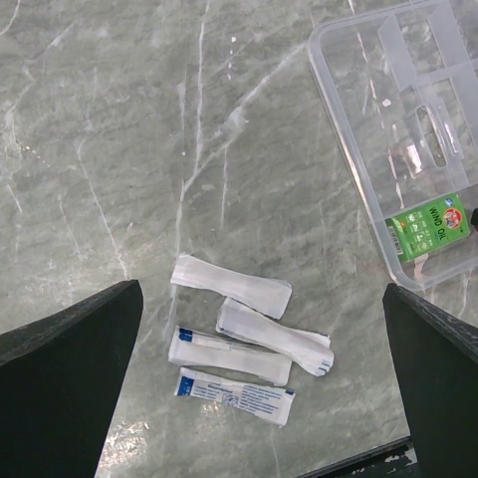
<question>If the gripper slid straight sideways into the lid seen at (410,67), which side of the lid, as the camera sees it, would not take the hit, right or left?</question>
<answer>right</answer>
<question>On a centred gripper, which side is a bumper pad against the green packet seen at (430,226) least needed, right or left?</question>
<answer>left</answer>
